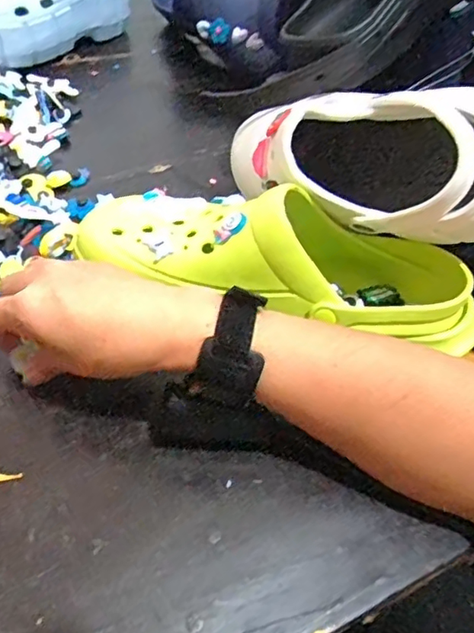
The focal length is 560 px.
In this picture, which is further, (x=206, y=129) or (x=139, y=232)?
(x=206, y=129)

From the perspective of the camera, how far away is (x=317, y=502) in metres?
0.341

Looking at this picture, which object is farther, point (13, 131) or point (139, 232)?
point (13, 131)

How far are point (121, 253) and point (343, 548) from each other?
0.788ft

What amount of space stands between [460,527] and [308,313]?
162 millimetres

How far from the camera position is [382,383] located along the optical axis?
310mm

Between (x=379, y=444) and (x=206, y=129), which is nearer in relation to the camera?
(x=379, y=444)

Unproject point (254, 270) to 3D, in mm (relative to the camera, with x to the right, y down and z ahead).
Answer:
(11, -30, 378)

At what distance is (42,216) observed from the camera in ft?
1.531

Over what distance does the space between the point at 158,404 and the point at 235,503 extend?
0.277ft

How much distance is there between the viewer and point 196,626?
292mm

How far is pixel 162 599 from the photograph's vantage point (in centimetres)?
29.7

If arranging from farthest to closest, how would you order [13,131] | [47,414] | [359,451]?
[13,131], [47,414], [359,451]

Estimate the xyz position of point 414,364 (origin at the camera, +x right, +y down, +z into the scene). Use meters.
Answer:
(0.100, 0.028, 0.320)

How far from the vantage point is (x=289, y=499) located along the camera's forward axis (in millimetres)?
341

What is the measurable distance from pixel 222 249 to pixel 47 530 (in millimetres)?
207

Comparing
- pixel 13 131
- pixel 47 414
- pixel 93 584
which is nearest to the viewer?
pixel 93 584

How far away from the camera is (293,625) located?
11.68 inches

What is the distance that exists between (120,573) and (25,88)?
0.554 meters

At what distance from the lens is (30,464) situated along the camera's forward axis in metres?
0.338

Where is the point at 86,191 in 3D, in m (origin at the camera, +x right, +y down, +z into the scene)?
(-0.145, -0.118, 0.532)

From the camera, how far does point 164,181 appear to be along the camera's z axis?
0.556 metres

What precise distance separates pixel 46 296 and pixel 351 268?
0.241 meters
